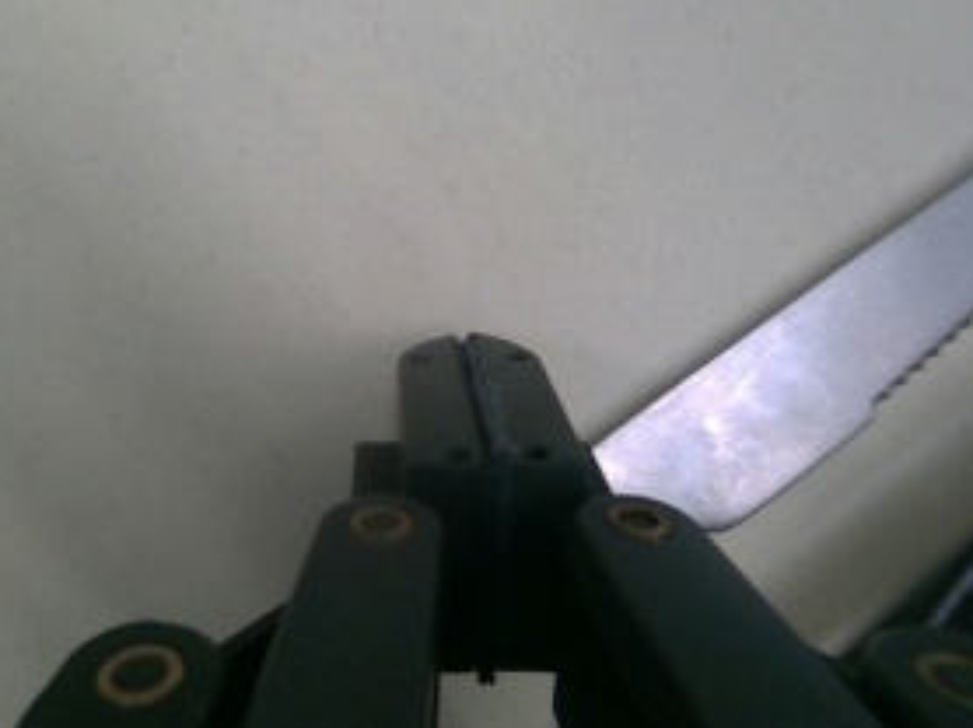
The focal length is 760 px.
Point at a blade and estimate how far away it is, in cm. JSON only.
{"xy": [775, 400], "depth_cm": 8.8}
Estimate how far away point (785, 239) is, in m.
0.111
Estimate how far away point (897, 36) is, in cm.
11.0
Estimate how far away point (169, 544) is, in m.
0.116
